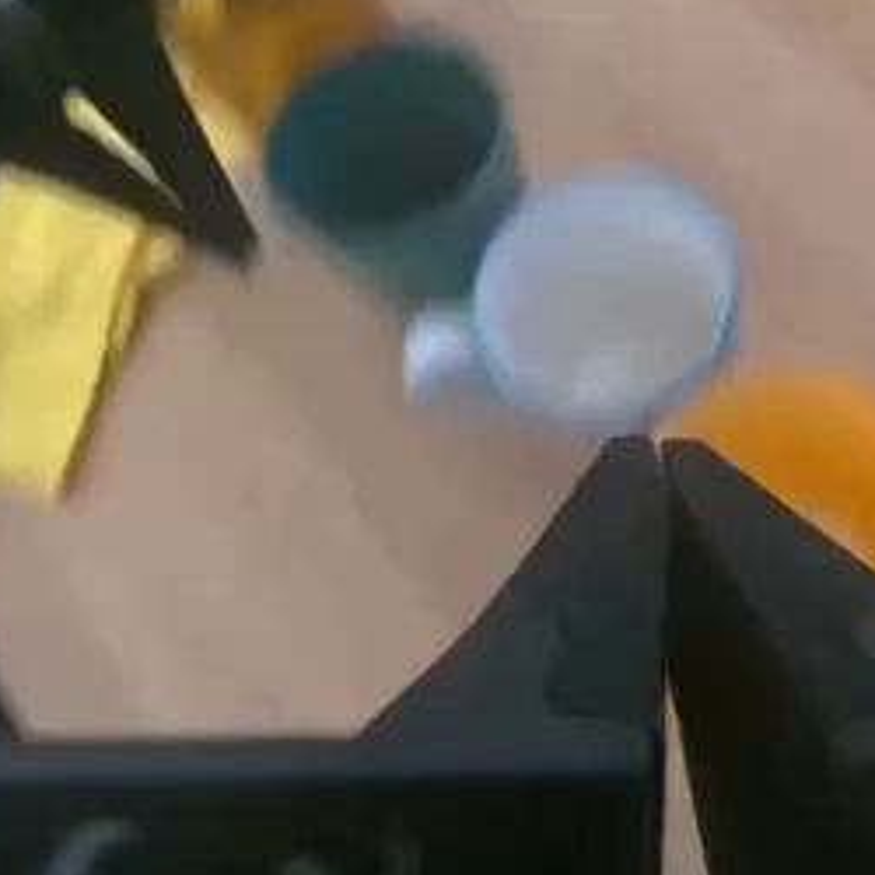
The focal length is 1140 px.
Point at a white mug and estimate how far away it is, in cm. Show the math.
Position in the image: (589, 330)
Opposite edges: (476, 272), (737, 323)
Apparent size = √((737 - 476)² + (323 - 272)²) = 266 px
Physical size ≈ 8.5 cm
Depth = focal length × physical size / apparent size = 1140 × 8.5 / 266 = 36.4 cm
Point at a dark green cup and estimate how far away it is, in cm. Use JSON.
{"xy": [397, 173], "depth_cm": 43.1}
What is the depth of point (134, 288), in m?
0.581
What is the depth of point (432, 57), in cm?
39.9
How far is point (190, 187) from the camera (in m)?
0.270
